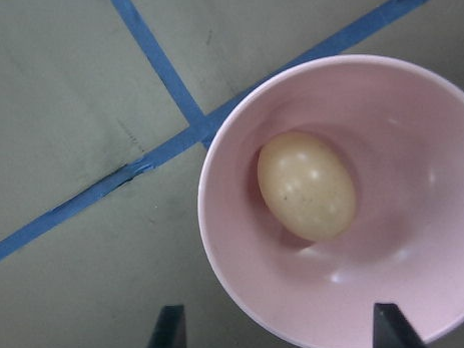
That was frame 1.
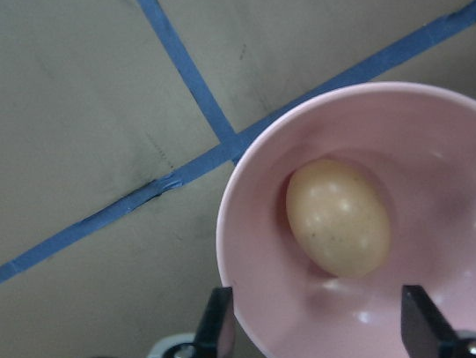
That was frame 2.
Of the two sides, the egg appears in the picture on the right.
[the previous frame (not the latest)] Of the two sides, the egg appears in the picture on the right.
